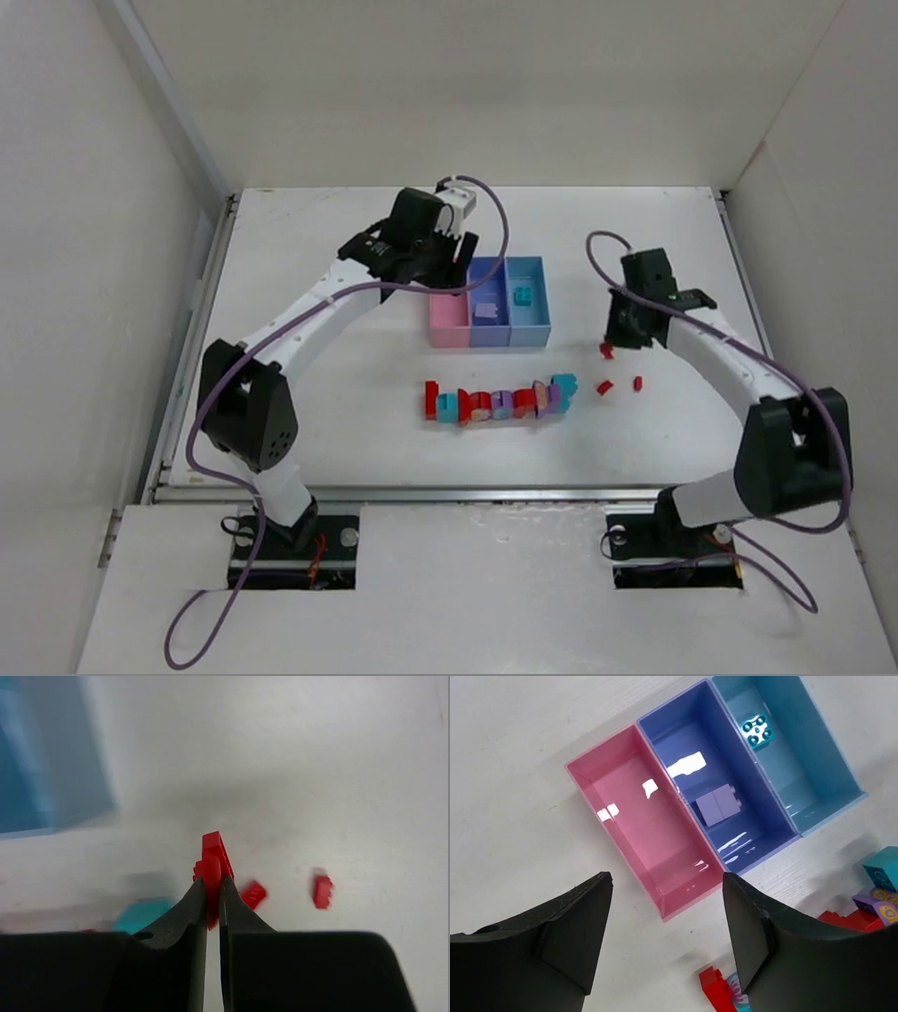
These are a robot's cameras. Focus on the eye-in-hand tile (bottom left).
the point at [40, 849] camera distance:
254 mm
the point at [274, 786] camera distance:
210 mm
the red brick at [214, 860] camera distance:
138 mm
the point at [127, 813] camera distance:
231 mm
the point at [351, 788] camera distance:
204 mm
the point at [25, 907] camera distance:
279 mm
